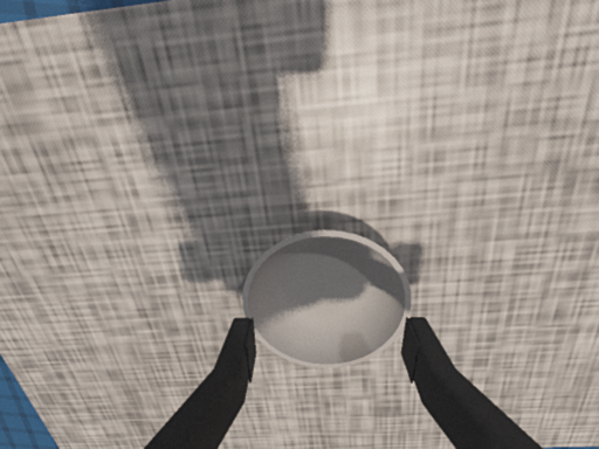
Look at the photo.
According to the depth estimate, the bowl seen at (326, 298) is 201 mm from the camera.
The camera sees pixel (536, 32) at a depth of 143 mm.
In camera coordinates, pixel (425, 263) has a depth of 192 mm.
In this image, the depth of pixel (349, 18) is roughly 144 mm.
